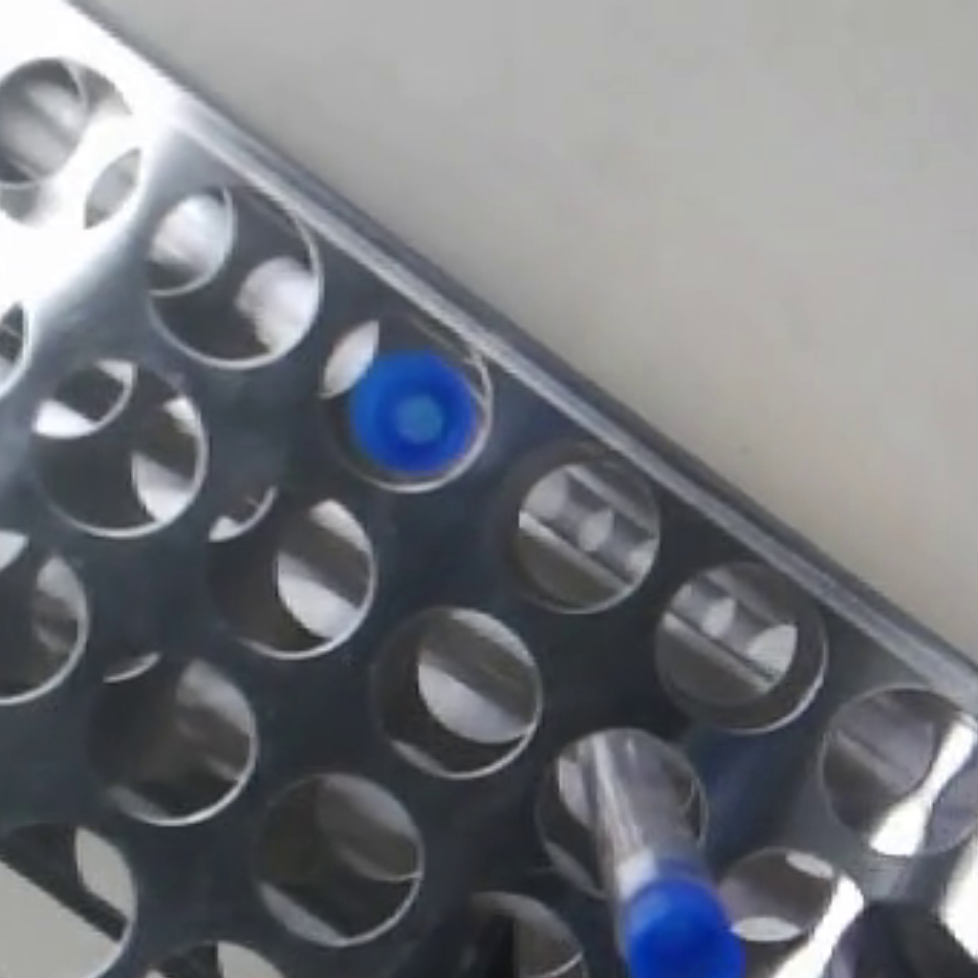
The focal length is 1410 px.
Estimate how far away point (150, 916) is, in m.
0.179
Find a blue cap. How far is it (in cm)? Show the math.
Location: (684, 953)
Edge pixels: (623, 945), (741, 945)
Size in pixels = 741 - 623 = 118 px
Actual size ~ 1.2 cm
Depth = focal length * actual size / size in pixels = 1410 * 1.2 / 118 = 14.3 cm
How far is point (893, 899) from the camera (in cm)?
17.9
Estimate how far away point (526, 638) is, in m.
0.177
